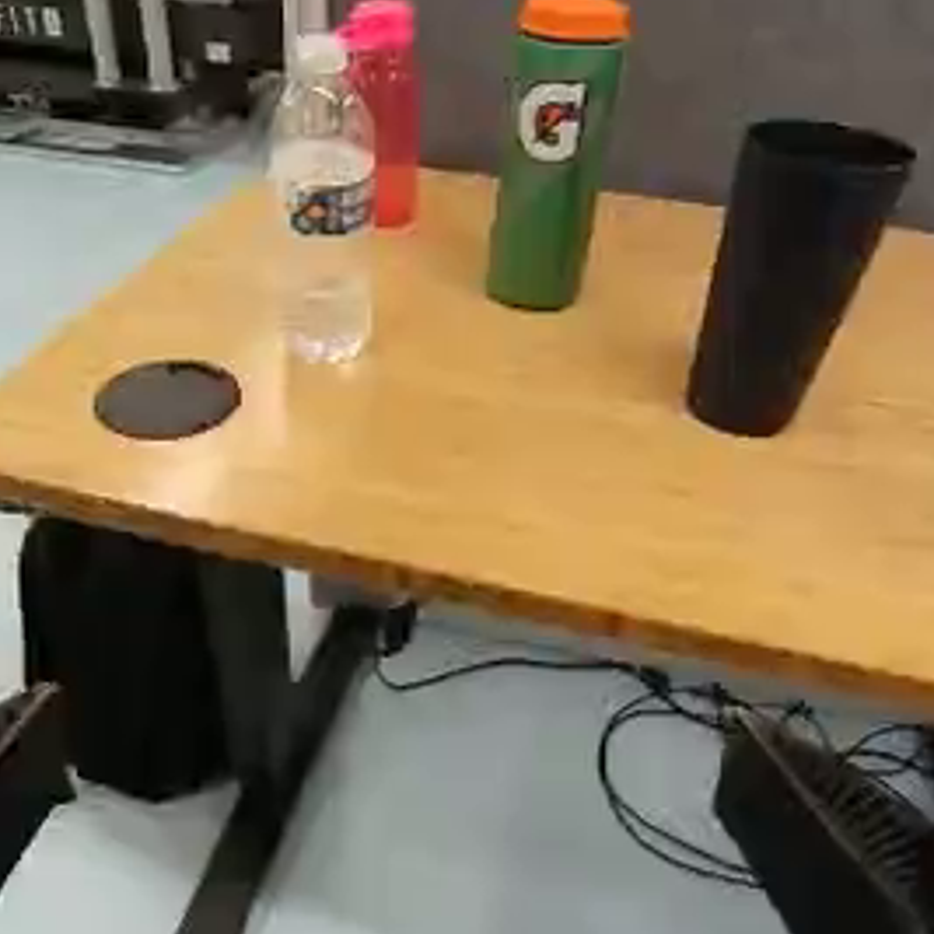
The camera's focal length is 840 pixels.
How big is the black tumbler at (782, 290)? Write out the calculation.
True span: about 17.7 cm
Edge pixels: (736, 430), (836, 128)
Apparent span = sqrt((836 - 736)^2 + (430 - 128)^2) = 318 px
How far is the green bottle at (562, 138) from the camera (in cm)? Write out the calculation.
True span: about 6.4 cm
Edge pixels: (510, 129), (603, 146)
Apparent span = sqrt((603 - 510)^2 + (146 - 129)^2) = 95 px
Depth = focal length * true span / apparent span = 840 * 6.4 / 95 = 56.6 cm
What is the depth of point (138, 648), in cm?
97.7
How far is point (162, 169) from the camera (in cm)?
283.2
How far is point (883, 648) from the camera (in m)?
0.396
